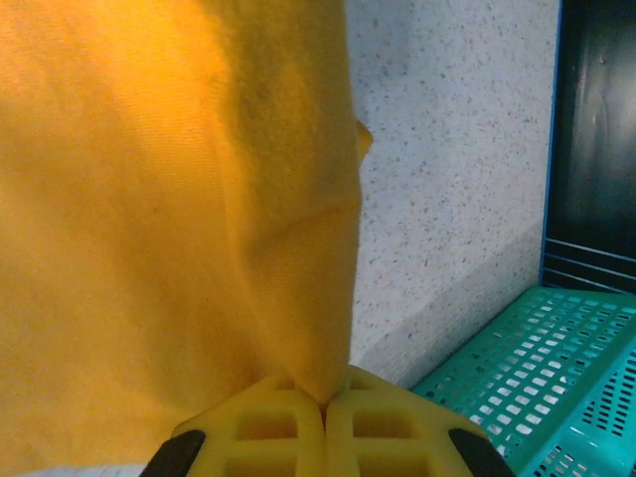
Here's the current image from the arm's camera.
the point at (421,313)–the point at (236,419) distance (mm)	245
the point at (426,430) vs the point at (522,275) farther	point at (522,275)
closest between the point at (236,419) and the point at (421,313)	point at (236,419)
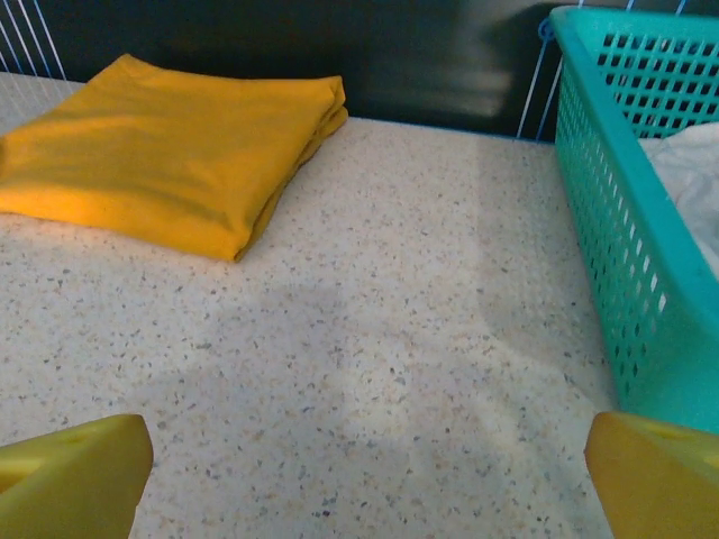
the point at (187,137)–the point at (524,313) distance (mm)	279
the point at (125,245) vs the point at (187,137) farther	point at (187,137)
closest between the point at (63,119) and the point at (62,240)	point at (62,240)
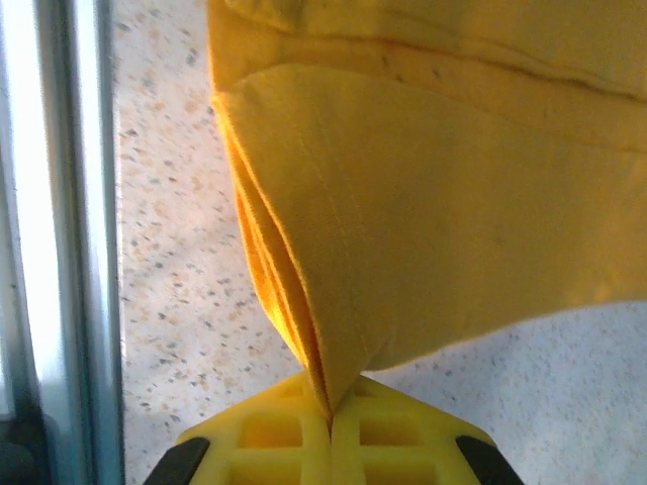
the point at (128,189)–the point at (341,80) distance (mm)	79
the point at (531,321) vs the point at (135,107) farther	point at (531,321)
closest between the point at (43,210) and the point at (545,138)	point at (43,210)
